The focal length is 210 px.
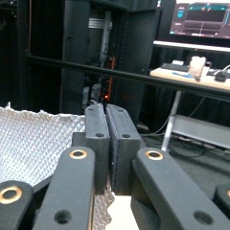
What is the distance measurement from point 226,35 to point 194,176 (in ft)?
3.176

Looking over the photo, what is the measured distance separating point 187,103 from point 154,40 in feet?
2.082

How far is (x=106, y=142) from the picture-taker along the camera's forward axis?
0.265ft

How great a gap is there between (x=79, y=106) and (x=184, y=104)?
0.900 metres

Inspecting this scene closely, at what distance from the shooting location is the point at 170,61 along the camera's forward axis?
74.93 inches

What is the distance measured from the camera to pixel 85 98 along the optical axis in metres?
1.828

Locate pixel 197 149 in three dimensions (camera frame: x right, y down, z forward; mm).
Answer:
(714, 310, 1952)

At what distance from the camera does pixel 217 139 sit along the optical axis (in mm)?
1570

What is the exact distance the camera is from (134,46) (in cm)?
171.1

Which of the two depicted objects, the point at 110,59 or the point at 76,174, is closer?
the point at 76,174

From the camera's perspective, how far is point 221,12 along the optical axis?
1.348m

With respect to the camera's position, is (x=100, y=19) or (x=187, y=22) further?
(x=100, y=19)

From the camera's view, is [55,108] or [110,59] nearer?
[55,108]

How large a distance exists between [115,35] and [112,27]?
0.082 metres

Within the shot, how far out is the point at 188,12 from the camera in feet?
4.595

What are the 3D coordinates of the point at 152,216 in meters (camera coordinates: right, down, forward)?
(0.012, 0.032, 0.069)

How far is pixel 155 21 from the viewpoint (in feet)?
4.669
